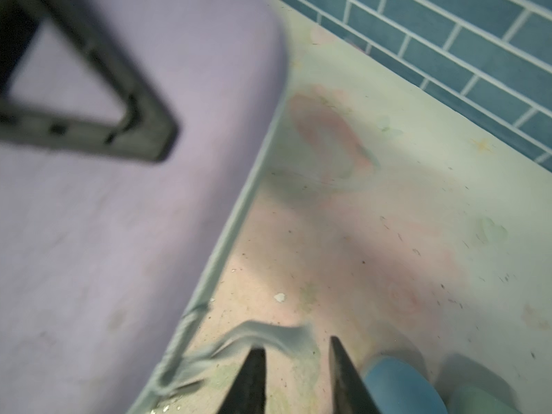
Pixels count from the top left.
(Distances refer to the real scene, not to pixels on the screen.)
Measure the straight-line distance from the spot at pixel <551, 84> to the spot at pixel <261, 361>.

48 cm

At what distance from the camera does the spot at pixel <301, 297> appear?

It's about 26 cm away.

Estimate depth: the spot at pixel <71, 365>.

Around 9 cm.

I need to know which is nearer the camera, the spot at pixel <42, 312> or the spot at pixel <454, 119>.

It's the spot at pixel <42, 312>.

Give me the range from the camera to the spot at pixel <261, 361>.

About 7 cm from the camera.

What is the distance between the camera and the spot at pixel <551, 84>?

It's 30 cm away.

